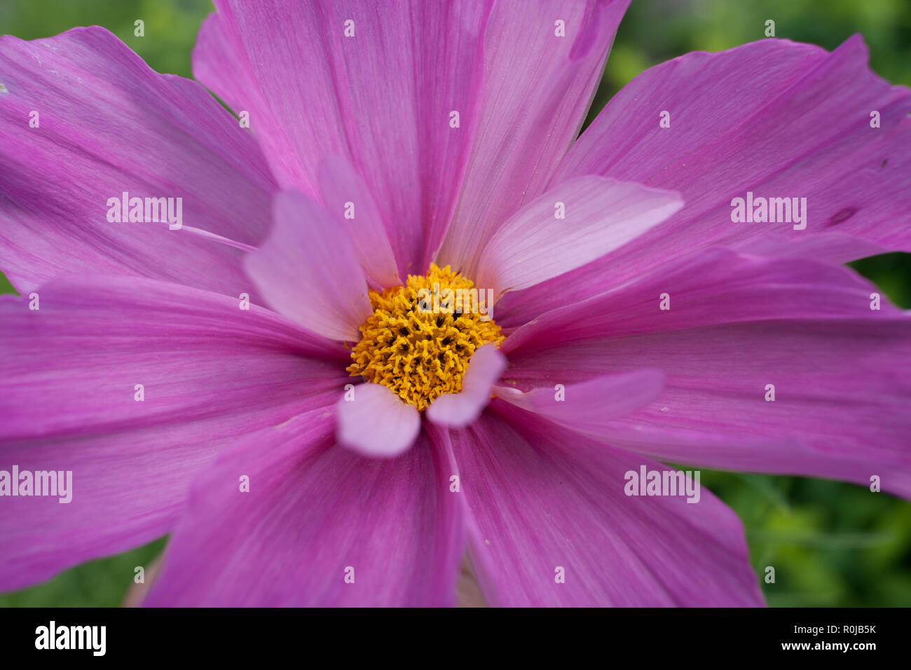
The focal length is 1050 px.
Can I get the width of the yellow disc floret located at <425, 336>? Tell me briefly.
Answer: Looks like 1.4 cm.
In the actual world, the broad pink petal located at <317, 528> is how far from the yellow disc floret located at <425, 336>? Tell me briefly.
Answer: It's about 2.1 cm.
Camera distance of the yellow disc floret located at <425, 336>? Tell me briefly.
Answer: About 10.3 cm from the camera.
